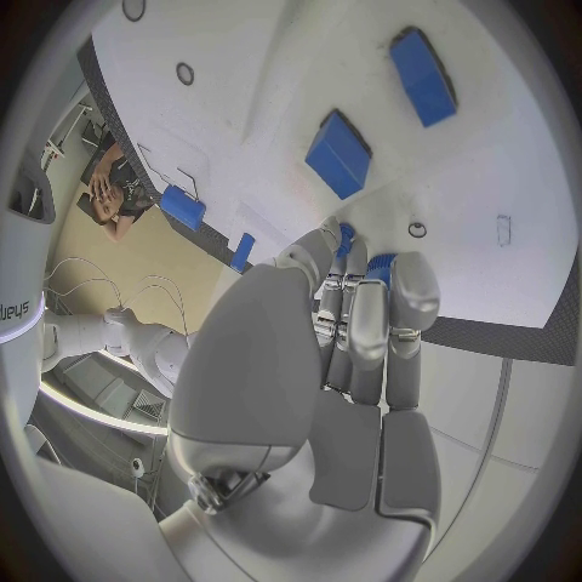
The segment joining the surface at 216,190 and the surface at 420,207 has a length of 178 millimeters.
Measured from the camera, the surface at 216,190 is 153 millimeters away.
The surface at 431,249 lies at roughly 84 millimeters from the camera.
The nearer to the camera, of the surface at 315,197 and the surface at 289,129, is the surface at 289,129.
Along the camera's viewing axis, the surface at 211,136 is 86 millimeters out.
